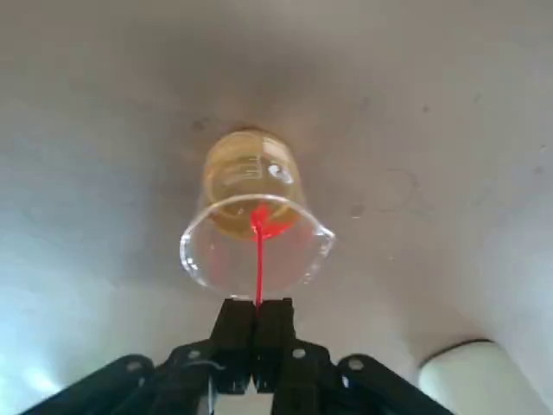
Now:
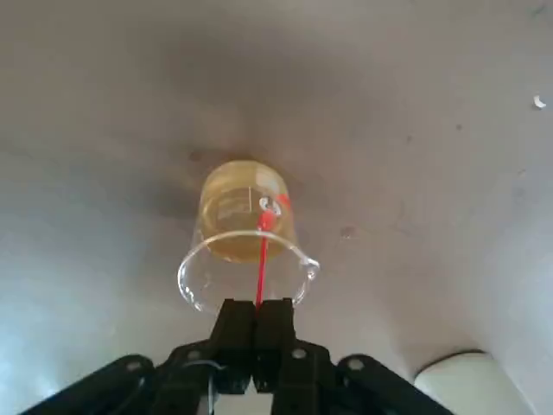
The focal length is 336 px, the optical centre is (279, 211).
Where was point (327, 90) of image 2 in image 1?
[337, 55]
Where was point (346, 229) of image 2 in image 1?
[353, 208]
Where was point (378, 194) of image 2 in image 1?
[387, 170]
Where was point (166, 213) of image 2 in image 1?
[167, 189]
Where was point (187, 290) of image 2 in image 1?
[190, 261]
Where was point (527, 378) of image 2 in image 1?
[534, 369]
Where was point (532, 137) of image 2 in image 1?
out of view
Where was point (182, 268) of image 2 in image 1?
[187, 235]
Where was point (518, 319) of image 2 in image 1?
[527, 306]
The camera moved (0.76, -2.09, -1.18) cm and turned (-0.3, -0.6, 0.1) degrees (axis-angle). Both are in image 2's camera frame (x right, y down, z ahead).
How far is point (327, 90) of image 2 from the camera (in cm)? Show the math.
Match in image 1: (337, 55)
Lens distortion: small
Without the rotation = (337, 55) rotated by (0.3, 0.6, -0.1) degrees = (341, 52)
Shift in y = 52 − 90 = -38 px
Pixels from centre = 52 − 211 = -159 px
Depth = (focal length × move down − pixels from centre × move ahead) / shift = (336 × (-2.09) − (-159) × (-1.18)) / (-38) = (-702.24 − 187.62) / (-38) = -889.86 / (-38) = 23.4 cm
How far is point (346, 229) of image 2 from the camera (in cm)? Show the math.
Match in image 1: (353, 208)
Lens distortion: small
Without the rotation = (353, 208) rotated by (0.3, 0.6, -0.1) degrees = (357, 206)
Shift in y = 206 − 229 = -23 px
Pixels from centre = 206 − 211 = -5 px
Depth = (focal length × move down − pixels from centre × move ahead) / shift = (336 × (-2.09) − (-5) × (-1.18)) / (-23) = (-702.24 − 5.9) / (-23) = -708.14 / (-23) = 30.8 cm
